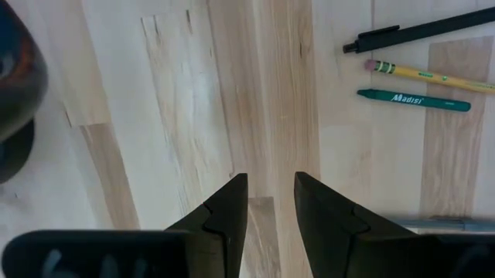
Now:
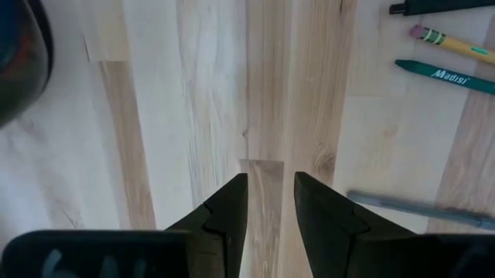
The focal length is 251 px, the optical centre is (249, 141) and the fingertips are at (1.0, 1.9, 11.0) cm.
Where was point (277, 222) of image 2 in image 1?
[276, 256]
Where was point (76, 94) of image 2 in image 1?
[60, 160]
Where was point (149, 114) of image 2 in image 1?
[136, 170]
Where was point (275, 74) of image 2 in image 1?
[251, 116]
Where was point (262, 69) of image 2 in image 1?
[238, 113]
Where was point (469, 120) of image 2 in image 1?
[432, 133]
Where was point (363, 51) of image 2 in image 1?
[327, 86]
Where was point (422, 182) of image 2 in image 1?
[403, 195]
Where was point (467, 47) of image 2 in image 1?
[415, 73]
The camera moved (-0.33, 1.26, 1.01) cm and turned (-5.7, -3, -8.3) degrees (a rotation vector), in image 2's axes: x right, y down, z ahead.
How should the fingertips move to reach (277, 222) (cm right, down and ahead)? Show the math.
Same point in image 1: (276, 256)
Lens distortion: small
Corrected for the turn = (276, 256) rotated by (5.7, 3, 8.3) degrees = (273, 231)
Parallax in y = 231 − 222 = 9 px, too small to triangulate
Estimated depth ≈ 24.3 cm
Right of the camera = (x − centre x) × depth ÷ focal length = (277 − 249) × 24.3 ÷ 251 = 2.7 cm
Down from the camera = (y − centre y) × depth ÷ focal length = (222 − 141) × 24.3 ÷ 251 = 7.8 cm
From the fingertips = (right, down, depth) − fingertips = (2.7, 7.8, 24.3) − (1.0, 1.9, 11.0) = (1.7, 5.9, 13.3) cm
Is that point where the fingertips would close? no
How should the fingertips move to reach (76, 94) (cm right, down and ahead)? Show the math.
Same point in image 1: (60, 160)
Lens distortion: small
Corrected for the turn = (60, 160) rotated by (5.7, 3, 8.3) degrees = (80, 109)
Parallax in y = 109 − 94 = 15 px
Pixels from centre = 109 − 141 = -32 px
Depth = (focal length × move down − pixels from centre × move ahead) ÷ parallax = (251 × 1.26 − (-32) × 1.01) ÷ 15 = (316.26 − (-32.32)) ÷ 15 = 348.58 ÷ 15 = 23.2 cm
Right of the camera = (x − centre x) × depth ÷ focal length = (76 − 249) × 23.2 ÷ 251 = -16.0 cm
Down from the camera = (y − centre y) × depth ÷ focal length = (94 − 141) × 23.2 ÷ 251 = -4.3 cm
From the fingertips = (right, down, depth) − fingertips = (-16.0, -4.3, 23.2) − (1.0, 1.9, 11.0) = (-17.0, -6.2, 12.2) cm
Is that point where the fingertips would close? no
